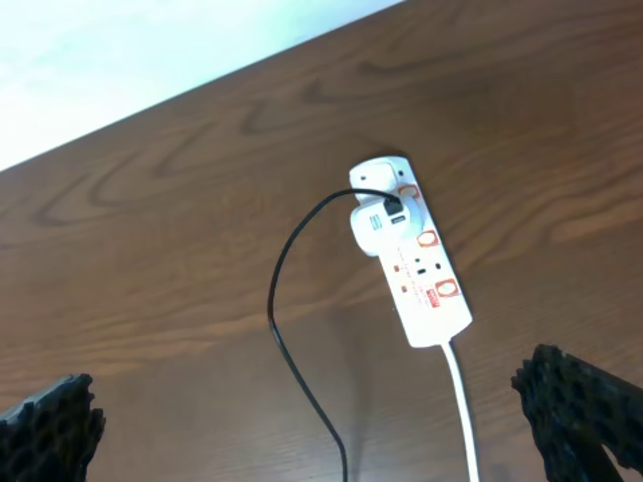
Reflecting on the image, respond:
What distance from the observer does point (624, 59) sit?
502mm

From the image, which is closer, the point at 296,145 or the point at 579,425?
the point at 579,425

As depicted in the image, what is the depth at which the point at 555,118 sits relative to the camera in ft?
1.638

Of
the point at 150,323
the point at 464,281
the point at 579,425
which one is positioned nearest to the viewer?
the point at 579,425

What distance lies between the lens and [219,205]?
1.791 feet

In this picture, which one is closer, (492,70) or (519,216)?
(519,216)

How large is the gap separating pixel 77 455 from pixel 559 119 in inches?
21.55

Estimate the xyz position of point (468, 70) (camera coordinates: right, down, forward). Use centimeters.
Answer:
(17.4, -20.4, 53.0)

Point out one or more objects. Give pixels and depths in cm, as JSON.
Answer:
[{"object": "socket", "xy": [418, 273], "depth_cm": 45.4}]

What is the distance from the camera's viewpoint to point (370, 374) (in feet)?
1.508

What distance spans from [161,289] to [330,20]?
410mm

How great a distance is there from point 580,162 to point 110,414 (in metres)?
0.605

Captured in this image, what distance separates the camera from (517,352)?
440mm

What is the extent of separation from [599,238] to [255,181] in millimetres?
380

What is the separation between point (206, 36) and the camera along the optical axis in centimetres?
52.6

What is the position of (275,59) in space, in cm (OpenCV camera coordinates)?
(-6.4, -24.6, 58.5)

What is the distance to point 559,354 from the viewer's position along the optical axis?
8.6 centimetres

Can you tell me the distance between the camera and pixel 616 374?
420 mm
